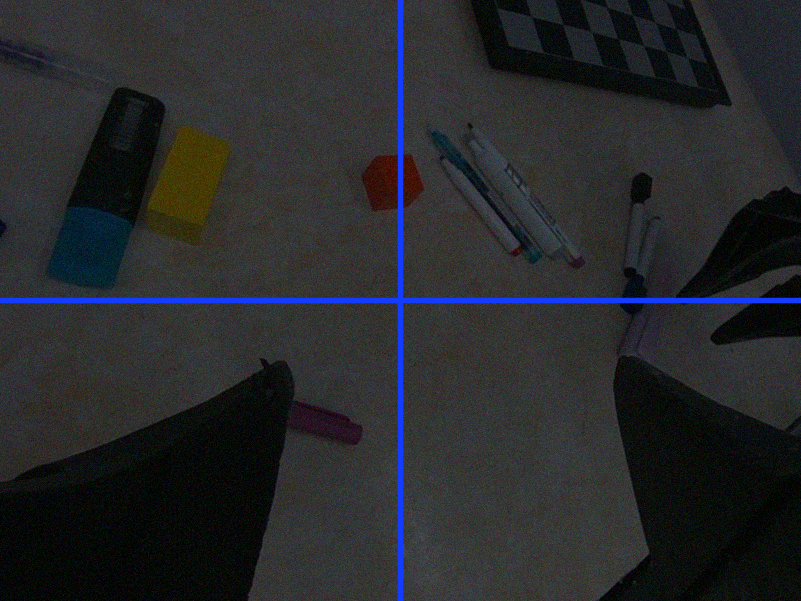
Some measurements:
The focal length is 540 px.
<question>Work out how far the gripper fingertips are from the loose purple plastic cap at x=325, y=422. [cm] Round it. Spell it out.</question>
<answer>Fourteen centimetres</answer>
